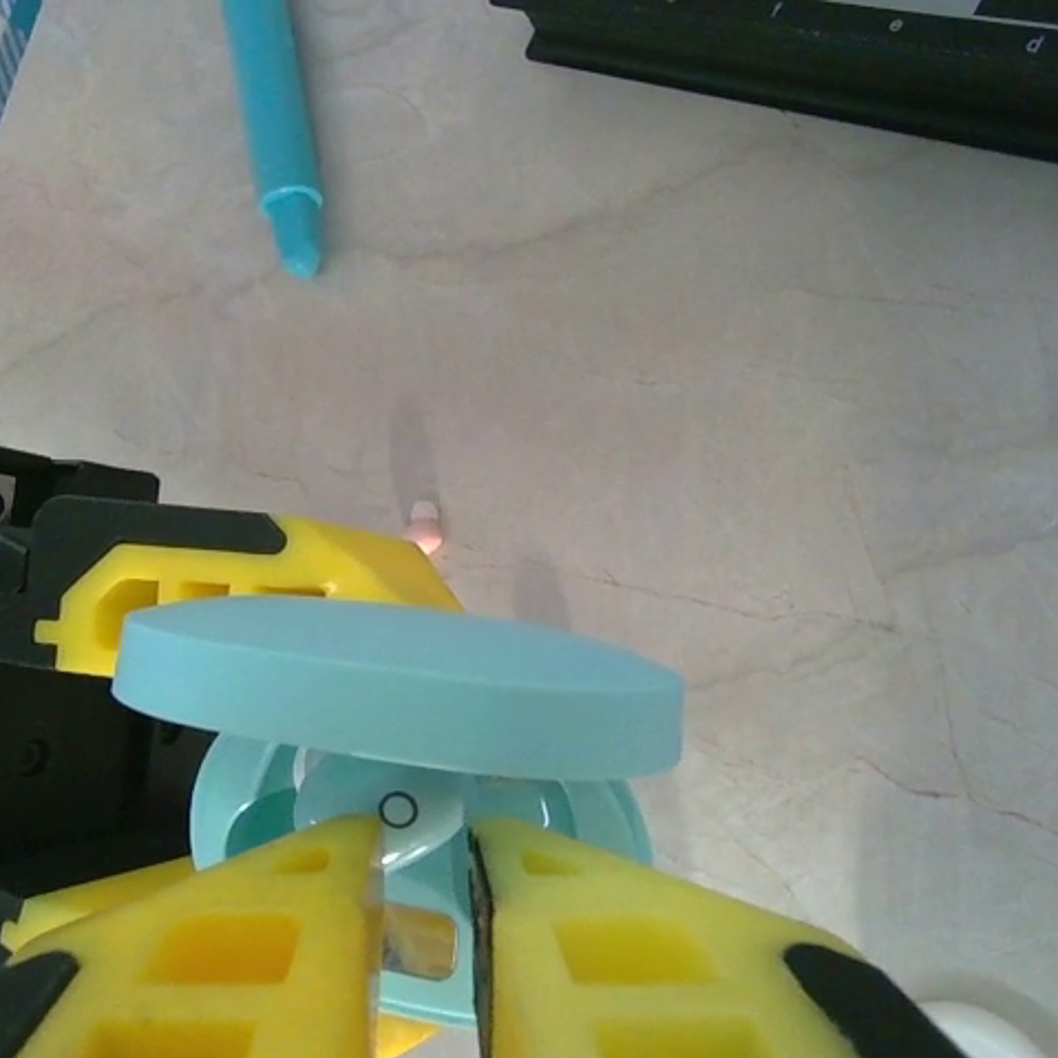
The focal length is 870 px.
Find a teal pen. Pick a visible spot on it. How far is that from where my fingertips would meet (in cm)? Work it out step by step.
Where the fingertips would meet: at (425, 860), depth: about 9.3 cm
Teal pen: at (297, 230), depth: about 41.8 cm
Forward = object depth - fingertip depth = 41.8 - 9.3 = 32.5 cm
Right of the fingertips: about -5.7 cm
Down from the fingertips: about -18.1 cm
Total distance = sqrt(forward^2 + right^2 + down^2) = sqrt(32.5^2 + (-5.7)^2 + (-18.1)^2) = 37.6 cm
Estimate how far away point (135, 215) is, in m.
0.514
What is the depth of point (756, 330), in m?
0.324
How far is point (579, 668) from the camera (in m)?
0.082
